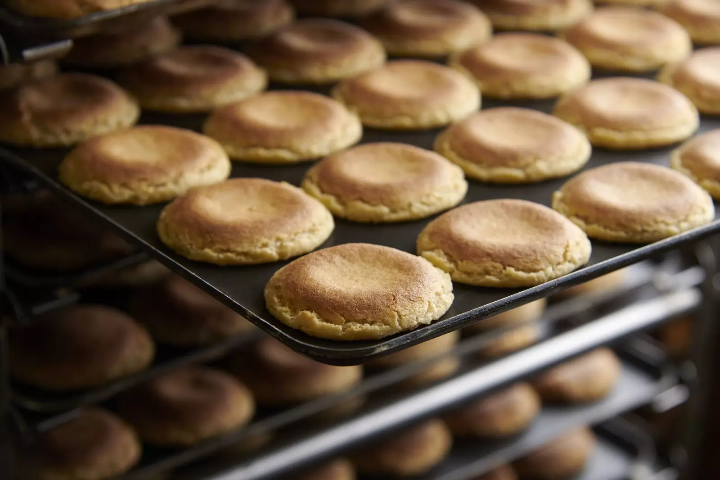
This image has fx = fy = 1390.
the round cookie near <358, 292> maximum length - 8 cm
